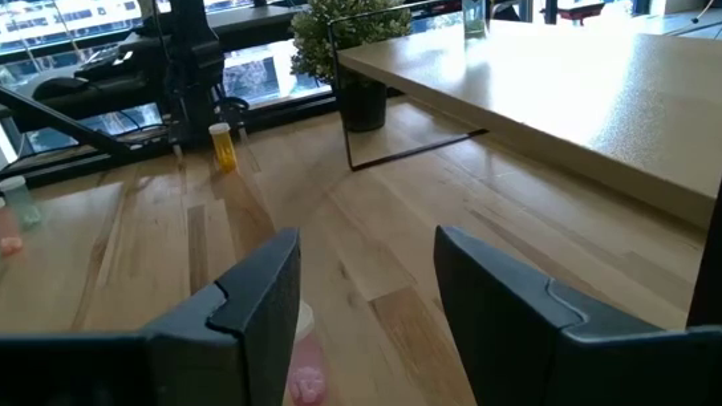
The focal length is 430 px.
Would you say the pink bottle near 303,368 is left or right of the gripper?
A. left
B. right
A
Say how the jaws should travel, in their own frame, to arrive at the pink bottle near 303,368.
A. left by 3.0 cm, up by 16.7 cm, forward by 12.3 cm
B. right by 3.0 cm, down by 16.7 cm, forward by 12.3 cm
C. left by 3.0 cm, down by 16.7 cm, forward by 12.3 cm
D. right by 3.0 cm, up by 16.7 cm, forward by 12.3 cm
C
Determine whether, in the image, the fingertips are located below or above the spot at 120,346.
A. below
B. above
B
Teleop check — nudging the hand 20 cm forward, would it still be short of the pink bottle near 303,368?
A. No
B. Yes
A
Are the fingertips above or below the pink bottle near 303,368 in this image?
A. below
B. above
B
